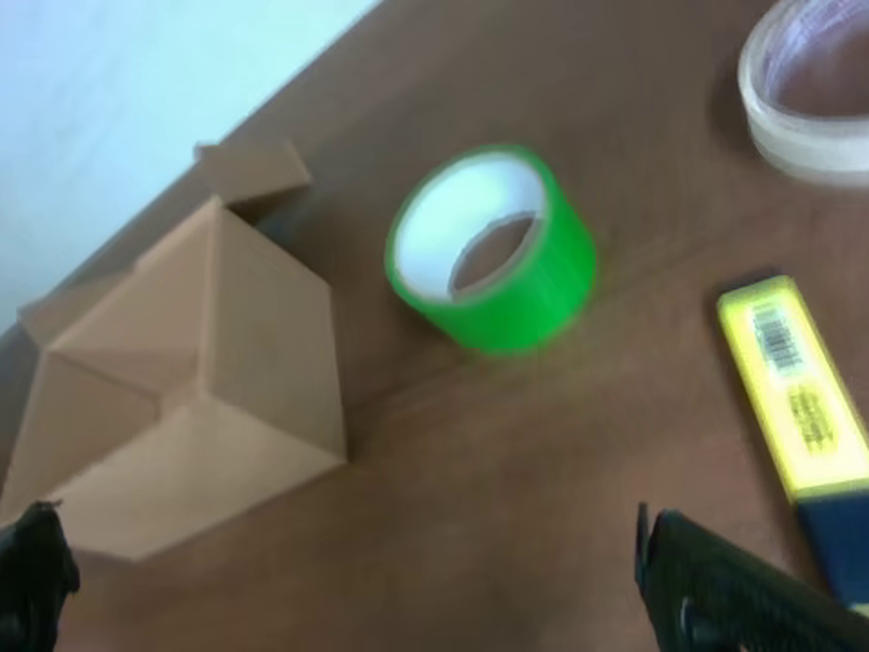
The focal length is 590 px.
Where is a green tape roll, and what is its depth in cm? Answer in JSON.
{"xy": [491, 189], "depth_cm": 30.5}
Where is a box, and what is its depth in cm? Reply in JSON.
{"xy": [185, 419], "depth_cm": 27.7}
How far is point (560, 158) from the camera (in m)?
0.31
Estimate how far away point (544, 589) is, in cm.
22.9
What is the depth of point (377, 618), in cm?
27.0
